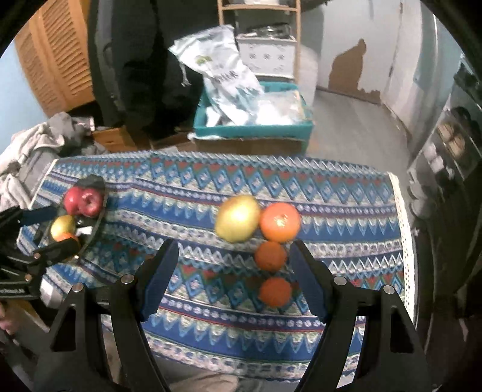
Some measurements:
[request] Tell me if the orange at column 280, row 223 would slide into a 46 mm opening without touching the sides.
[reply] No.
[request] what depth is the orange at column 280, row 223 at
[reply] ~272 mm.
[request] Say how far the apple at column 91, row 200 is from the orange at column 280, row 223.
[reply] ~393 mm.
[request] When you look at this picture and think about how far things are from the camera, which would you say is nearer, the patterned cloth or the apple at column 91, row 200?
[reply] The patterned cloth.
